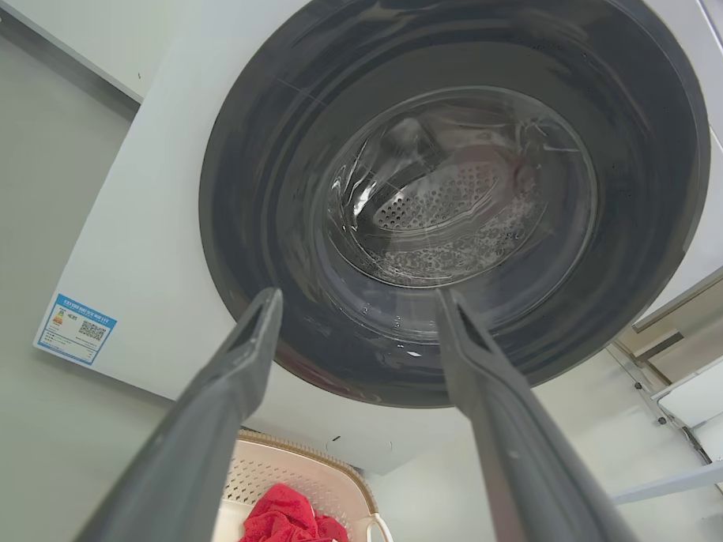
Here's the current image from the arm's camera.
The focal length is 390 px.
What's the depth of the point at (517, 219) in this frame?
0.442 metres from the camera.
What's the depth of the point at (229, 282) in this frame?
0.408 metres from the camera.
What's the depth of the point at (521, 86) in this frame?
0.325 metres from the camera.
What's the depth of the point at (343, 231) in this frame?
0.434 metres from the camera.
